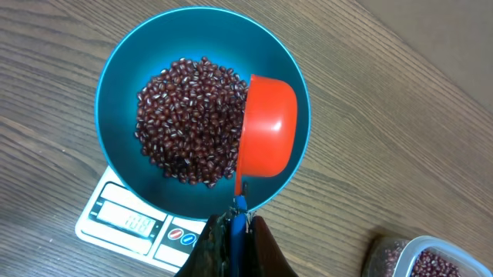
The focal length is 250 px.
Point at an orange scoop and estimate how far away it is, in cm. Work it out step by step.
Location: (271, 108)
Edge pixels: (261, 176), (276, 80)
Size in the image = sqrt((276 - 261)^2 + (176 - 80)^2) = 97 px
Actual size ≈ 5.6 cm
Depth = focal length * actual size / size in the image = 250 * 5.6 / 97 = 14.4 cm
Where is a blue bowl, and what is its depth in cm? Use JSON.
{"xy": [196, 31], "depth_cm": 21.9}
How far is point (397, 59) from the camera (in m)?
0.39
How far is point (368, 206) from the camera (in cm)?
35.4
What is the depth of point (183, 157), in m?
0.23
